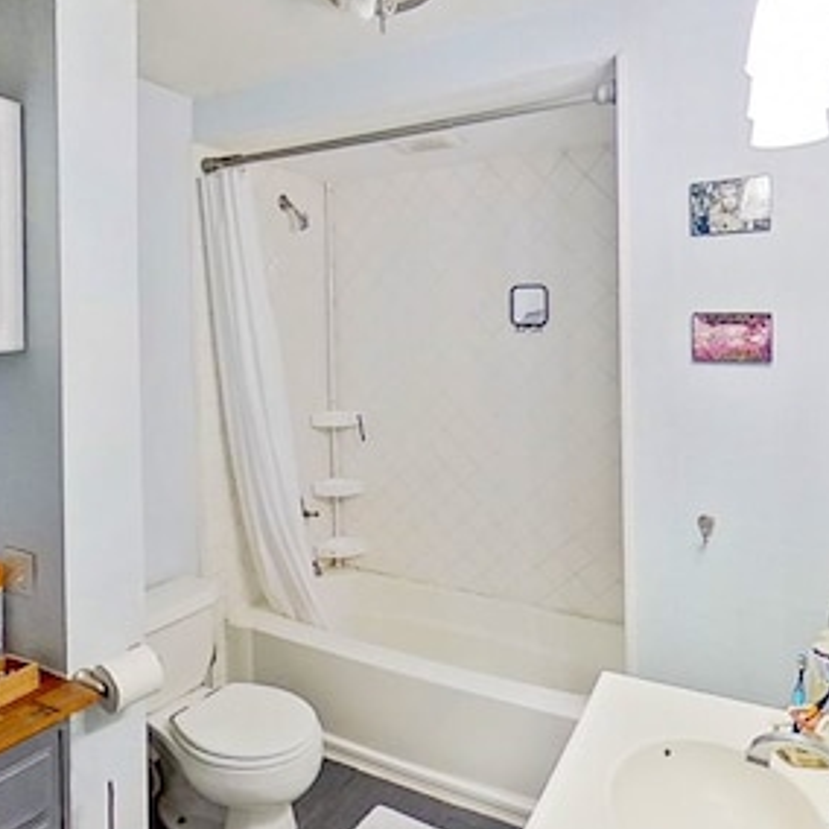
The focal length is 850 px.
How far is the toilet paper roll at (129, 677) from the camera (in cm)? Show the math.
Opposite edges: (103, 690), (162, 662)
Physical size ≈ 15.7 cm
Apparent size = sqrt((162 - 103)^2 + (690 - 662)^2) = 65 px
Depth = focal length * physical size / apparent size = 850 * 15.7 / 65 = 205.3 cm
